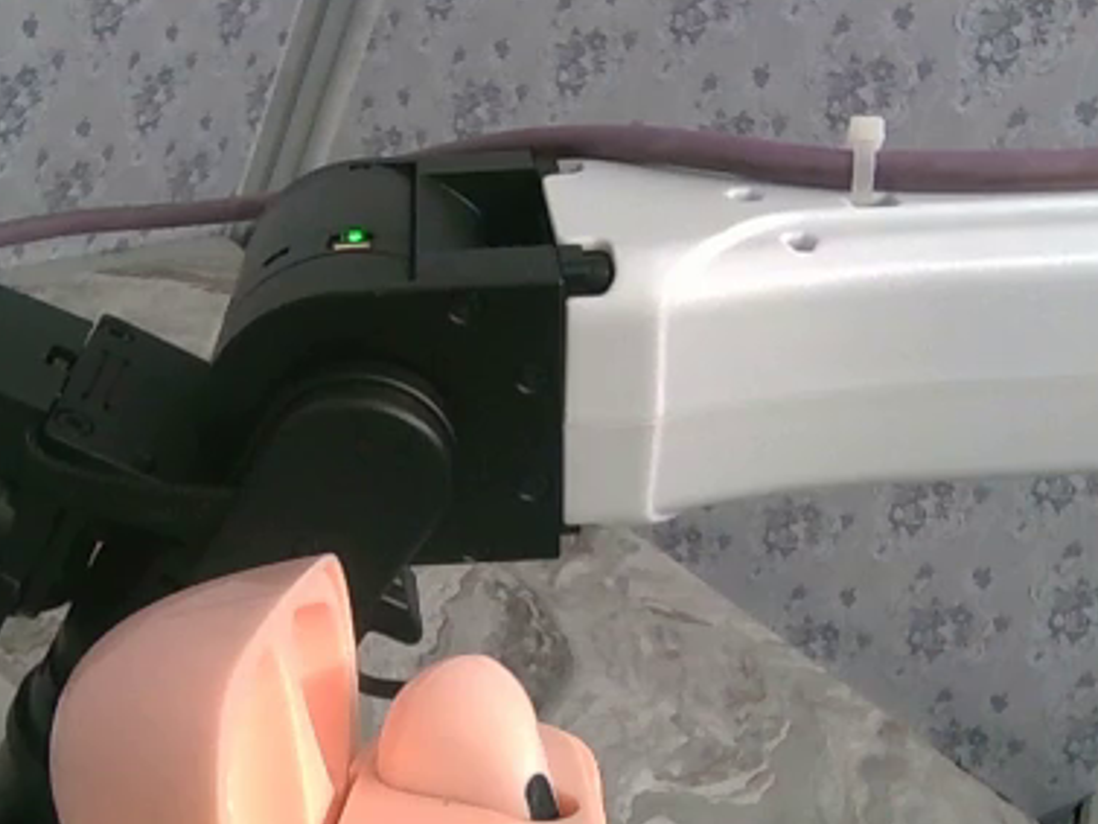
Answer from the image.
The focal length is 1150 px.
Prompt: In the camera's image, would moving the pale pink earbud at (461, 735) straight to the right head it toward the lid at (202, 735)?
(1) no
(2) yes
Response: (1)

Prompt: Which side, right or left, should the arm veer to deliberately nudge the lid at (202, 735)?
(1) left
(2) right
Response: (1)

